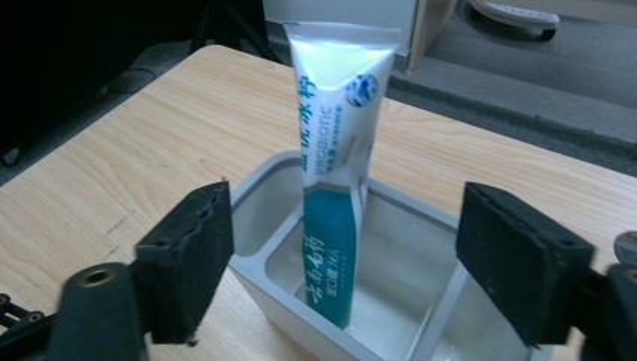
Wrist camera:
measured distance the spot at pixel column 531, row 20 to the grey plastic bin at pixel column 263, row 196 - 1.70 m
estimated depth of the spot at pixel column 517, row 104 - 1.22 m
the spot at pixel column 113, row 101 camera depth - 1.41 m
